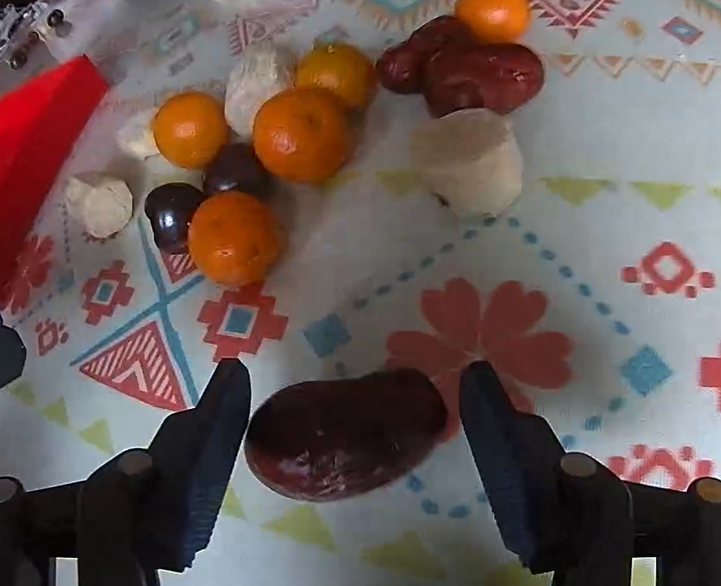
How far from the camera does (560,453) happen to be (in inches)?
3.23

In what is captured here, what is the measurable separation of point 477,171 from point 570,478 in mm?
91

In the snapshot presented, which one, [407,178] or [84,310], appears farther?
[84,310]

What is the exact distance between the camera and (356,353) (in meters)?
0.146

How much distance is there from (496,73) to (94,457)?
207mm

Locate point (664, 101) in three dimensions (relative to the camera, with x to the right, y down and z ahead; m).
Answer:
(0.122, -0.073, 0.151)

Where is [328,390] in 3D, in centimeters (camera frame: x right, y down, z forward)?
(-0.8, 2.4, 11.7)

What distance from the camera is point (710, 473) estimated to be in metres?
0.096

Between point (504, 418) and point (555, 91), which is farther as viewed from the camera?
point (555, 91)

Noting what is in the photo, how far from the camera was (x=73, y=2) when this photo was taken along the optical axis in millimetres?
546

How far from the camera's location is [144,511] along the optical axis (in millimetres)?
70

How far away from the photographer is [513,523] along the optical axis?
0.075m

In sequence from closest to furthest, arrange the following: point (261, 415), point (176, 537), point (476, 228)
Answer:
1. point (176, 537)
2. point (261, 415)
3. point (476, 228)

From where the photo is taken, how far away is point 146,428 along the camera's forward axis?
0.514 ft

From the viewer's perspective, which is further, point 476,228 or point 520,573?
point 476,228

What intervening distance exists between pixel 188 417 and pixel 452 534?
2.89 inches

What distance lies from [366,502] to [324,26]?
0.792 feet

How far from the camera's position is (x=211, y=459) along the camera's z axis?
0.087 metres

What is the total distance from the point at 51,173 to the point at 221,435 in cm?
26.4

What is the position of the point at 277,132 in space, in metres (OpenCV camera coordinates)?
(-0.029, -0.056, 0.160)

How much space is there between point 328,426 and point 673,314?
10.2 centimetres

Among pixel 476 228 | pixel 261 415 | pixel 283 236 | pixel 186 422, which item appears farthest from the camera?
pixel 283 236

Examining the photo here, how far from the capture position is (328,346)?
15.0 centimetres
